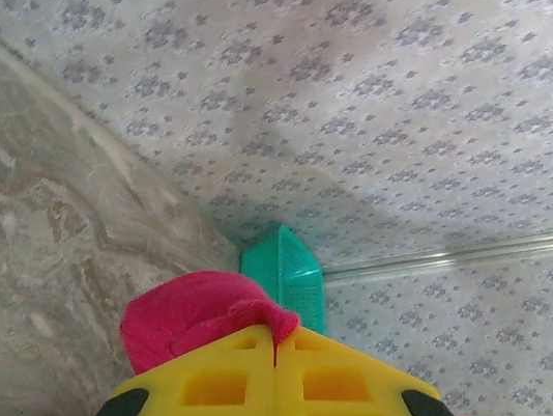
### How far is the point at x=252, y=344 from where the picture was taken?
0.082 metres

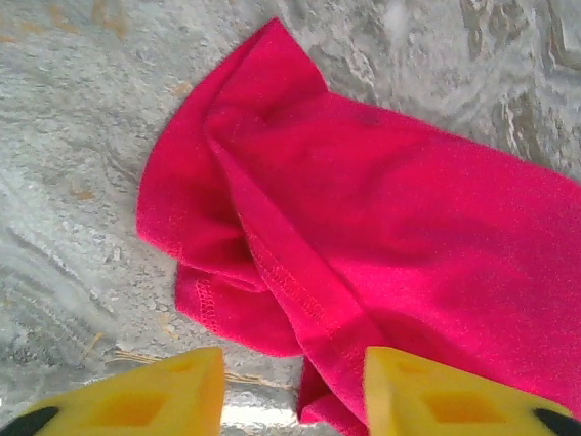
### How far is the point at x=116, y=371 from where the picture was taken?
0.190 metres

